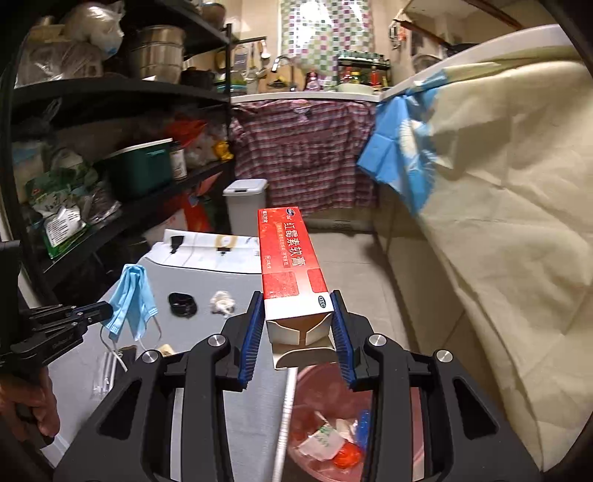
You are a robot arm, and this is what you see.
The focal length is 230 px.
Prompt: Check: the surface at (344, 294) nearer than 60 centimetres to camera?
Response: no

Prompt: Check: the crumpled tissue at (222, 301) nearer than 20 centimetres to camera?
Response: no

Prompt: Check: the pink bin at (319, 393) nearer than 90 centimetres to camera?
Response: yes

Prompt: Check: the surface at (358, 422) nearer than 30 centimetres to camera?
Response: no

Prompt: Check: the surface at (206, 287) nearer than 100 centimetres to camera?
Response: yes

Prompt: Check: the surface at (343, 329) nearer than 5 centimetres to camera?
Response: no

